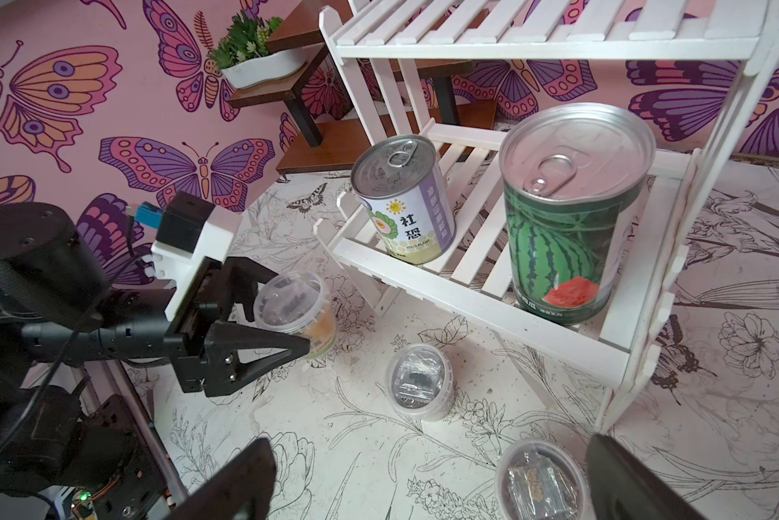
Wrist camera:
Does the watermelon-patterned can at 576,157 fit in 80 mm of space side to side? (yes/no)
Yes.

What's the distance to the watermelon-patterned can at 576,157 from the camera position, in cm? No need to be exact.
Approximately 17 cm.

